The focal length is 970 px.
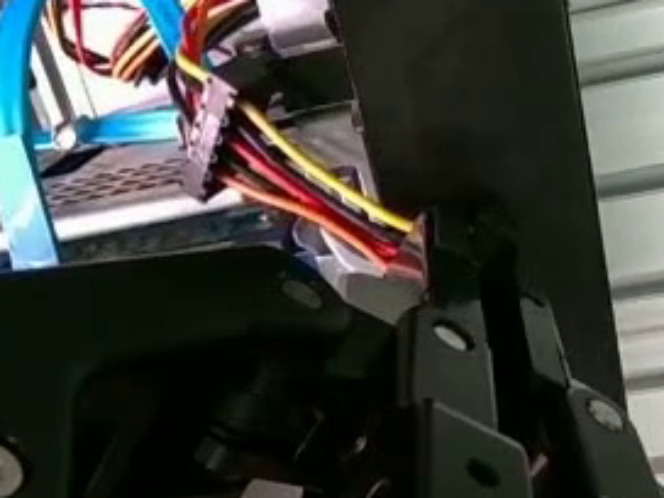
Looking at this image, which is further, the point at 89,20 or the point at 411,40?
the point at 89,20

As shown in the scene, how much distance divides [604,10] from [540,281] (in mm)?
179

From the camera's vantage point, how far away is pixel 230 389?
0.107 m

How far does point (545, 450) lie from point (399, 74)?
6.6 centimetres

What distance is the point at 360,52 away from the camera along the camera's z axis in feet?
0.515

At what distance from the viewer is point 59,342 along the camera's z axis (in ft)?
0.290

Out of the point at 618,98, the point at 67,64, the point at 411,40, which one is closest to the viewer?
the point at 411,40

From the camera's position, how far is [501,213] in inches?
6.33

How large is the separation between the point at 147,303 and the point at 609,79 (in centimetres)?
25.7

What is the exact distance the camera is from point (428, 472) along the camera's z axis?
88mm

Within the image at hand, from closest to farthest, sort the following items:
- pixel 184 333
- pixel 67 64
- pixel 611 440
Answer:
pixel 184 333, pixel 611 440, pixel 67 64

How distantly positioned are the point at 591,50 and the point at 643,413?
14.2 cm

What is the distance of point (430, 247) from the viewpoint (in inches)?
5.74

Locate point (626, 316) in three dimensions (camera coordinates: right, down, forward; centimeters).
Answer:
(11.0, 2.5, 35.3)

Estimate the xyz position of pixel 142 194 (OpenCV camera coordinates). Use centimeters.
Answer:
(-4.0, -1.1, 21.3)

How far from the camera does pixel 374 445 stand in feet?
0.340

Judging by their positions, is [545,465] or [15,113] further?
[15,113]

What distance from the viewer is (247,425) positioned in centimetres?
10.8

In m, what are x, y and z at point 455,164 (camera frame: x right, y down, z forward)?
(0.020, -0.014, 0.160)

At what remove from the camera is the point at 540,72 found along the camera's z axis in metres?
0.152

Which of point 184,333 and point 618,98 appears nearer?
point 184,333
